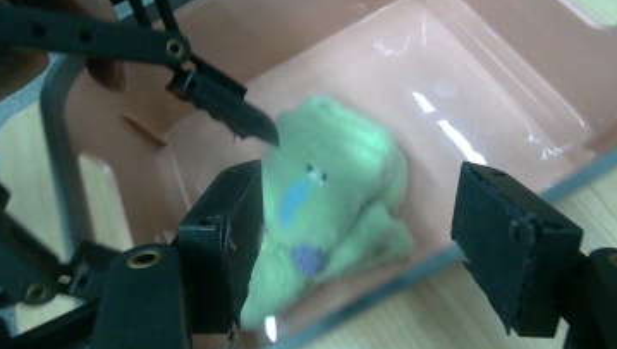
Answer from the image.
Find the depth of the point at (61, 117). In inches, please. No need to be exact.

That's 8 in.

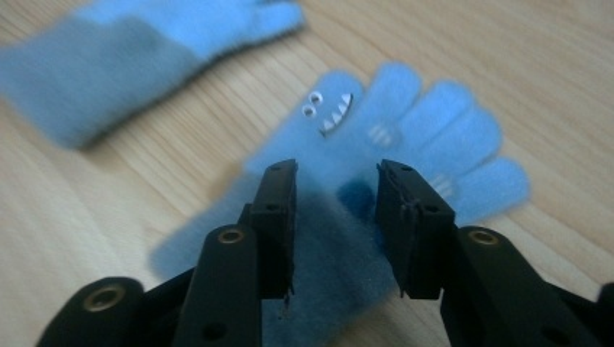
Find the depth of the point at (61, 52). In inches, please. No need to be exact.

That's 5 in.

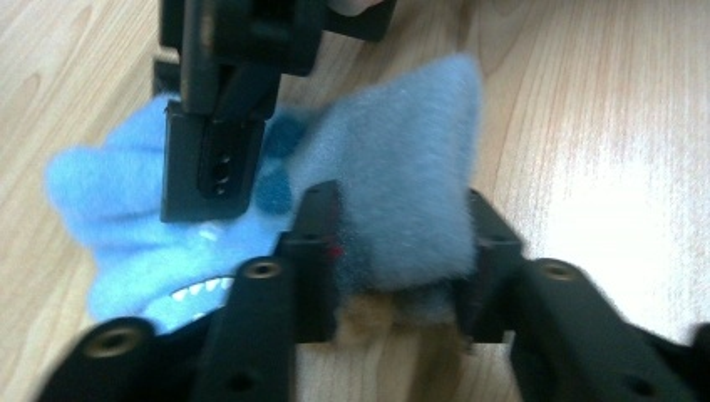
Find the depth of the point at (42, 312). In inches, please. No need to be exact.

That's 5 in.

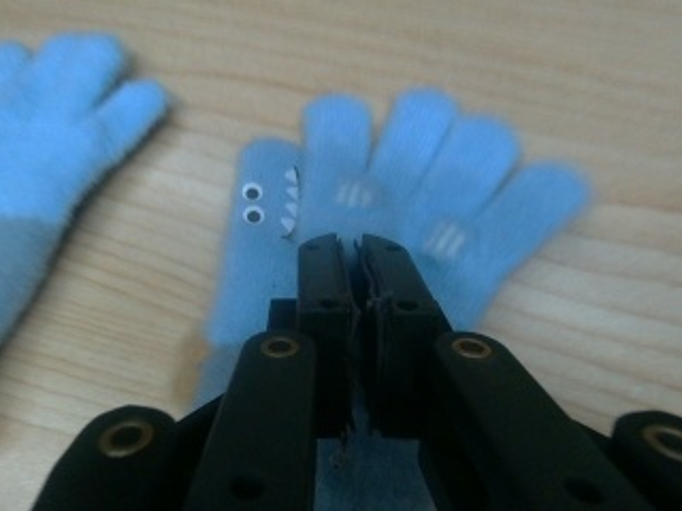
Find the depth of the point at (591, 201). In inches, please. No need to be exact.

That's 5 in.

